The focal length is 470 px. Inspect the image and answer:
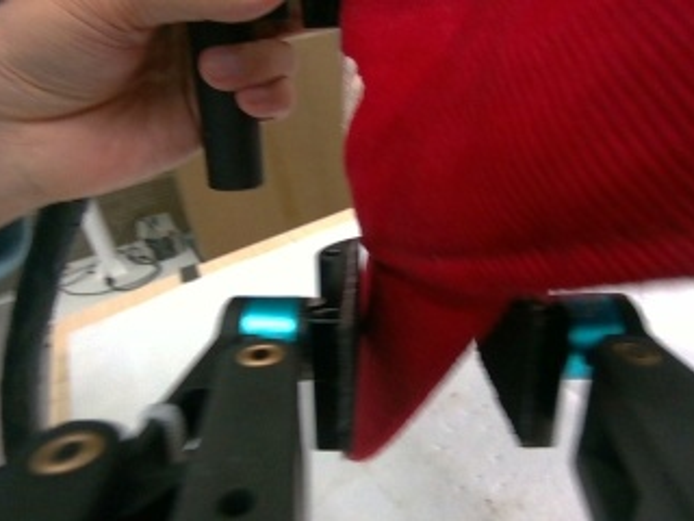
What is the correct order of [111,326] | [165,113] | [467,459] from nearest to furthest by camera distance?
[165,113] < [467,459] < [111,326]

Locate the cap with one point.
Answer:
(397, 359)

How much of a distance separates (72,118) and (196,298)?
31.9cm

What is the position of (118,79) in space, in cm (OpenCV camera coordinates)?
(-8.0, -6.4, 16.8)

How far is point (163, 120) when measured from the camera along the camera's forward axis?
19.3 centimetres

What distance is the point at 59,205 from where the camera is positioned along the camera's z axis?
0.203 meters

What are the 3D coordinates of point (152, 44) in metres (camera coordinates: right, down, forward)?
(-0.070, -0.078, 0.172)

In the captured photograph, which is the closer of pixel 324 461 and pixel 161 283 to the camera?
pixel 324 461

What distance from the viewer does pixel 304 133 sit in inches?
77.97

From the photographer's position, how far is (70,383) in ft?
1.249

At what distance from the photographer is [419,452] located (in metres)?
0.252

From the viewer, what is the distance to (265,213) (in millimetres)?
2028

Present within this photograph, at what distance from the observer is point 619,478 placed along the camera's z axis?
0.221 feet

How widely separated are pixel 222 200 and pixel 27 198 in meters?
1.822

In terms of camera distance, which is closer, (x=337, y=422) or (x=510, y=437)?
(x=337, y=422)

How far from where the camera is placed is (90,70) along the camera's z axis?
16.0 centimetres

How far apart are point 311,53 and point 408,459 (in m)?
1.896

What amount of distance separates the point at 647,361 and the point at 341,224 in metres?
0.532
